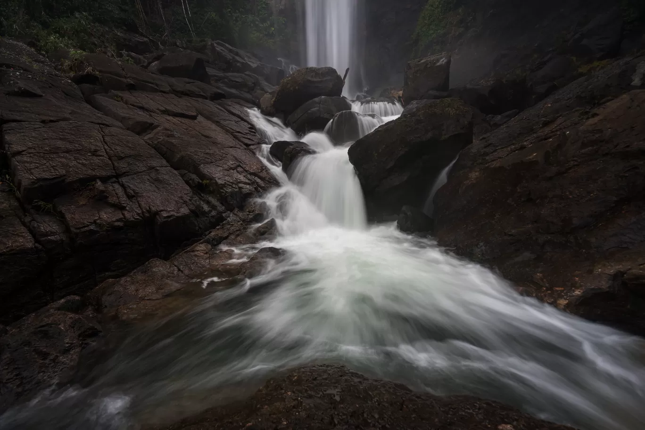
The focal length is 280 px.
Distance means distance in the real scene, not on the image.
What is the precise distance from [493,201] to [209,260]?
628cm

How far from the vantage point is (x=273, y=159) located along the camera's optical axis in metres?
11.2

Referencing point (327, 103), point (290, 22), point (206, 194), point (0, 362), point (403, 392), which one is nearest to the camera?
point (403, 392)

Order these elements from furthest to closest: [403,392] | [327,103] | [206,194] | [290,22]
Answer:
[290,22] > [327,103] > [206,194] > [403,392]

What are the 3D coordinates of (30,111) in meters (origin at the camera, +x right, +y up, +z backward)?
(-6.90, 2.45, -6.66)

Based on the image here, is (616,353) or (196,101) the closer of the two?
(616,353)

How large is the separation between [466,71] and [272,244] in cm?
2207

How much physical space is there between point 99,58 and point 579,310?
1652cm

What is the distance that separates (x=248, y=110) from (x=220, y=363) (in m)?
13.4

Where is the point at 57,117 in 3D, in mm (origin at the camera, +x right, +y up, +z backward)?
(-6452, 2369, -6848)

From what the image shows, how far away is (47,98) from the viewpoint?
7.59 m

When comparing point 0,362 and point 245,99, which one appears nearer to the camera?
point 0,362

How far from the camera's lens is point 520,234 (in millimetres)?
5207

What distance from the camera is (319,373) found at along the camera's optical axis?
269 centimetres

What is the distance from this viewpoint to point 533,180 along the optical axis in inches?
215

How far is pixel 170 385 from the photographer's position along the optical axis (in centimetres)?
319

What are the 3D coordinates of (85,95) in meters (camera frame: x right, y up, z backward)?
(-7.88, 3.96, -9.37)

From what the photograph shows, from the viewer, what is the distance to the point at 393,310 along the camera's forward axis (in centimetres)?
455

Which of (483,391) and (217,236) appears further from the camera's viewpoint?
(217,236)

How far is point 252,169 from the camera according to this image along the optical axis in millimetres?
9414

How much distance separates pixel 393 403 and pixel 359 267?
3.98m

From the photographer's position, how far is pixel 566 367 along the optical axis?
3.40 meters

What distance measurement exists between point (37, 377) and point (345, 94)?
3293 centimetres
